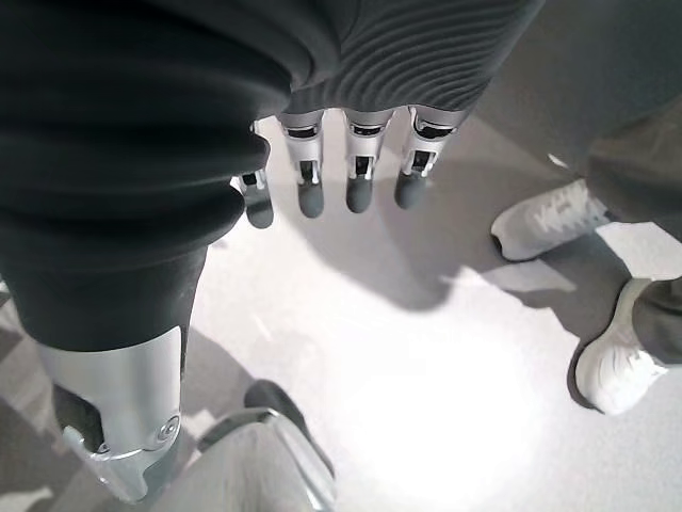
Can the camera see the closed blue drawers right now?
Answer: nope
